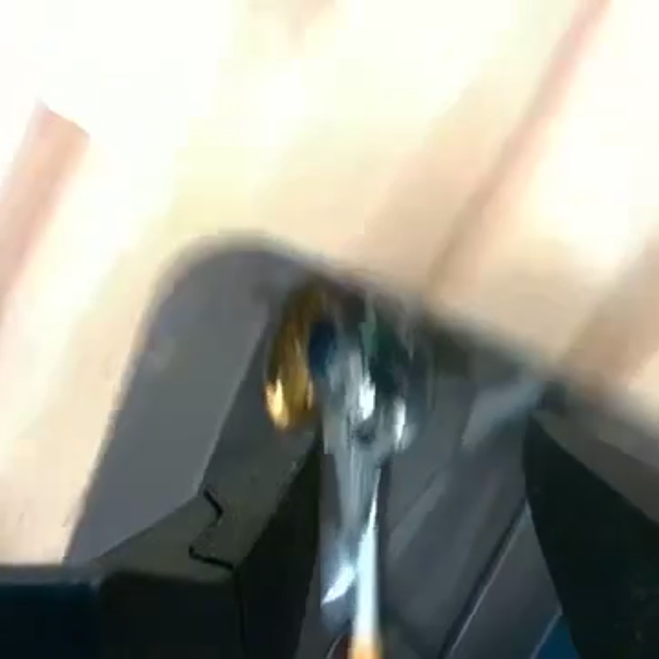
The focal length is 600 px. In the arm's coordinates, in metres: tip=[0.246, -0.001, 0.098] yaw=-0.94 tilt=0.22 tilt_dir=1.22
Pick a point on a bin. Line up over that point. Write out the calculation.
Bin: at (172, 421)
Where the gripper would land: (436, 336)
Gap right in the image ≈ -0.107 m
Gap up in the image ≈ -0.038 m
Image right, in the arm's axes = (cos(yaw), sin(yaw)) = (cos(-0.94), sin(-0.94)) = (0.590, -0.808)
Image up, in the arm's axes = (-sin(yaw), cos(yaw)) = (0.808, 0.590)
Move = gap right × image right + gap up × image up = -0.107 × (0.590, -0.808) + (-0.038) × (0.808, 0.590) = (-0.094, 0.064) m
Goal = tip + move = (0.246, -0.001) + (-0.094, 0.064) = (0.152, 0.063) m
Distance to move = √((-0.094)² + 0.064²) = 0.114 m
Already lined up (within 0.02 m)? 0.114 ≥ 0.02, so no
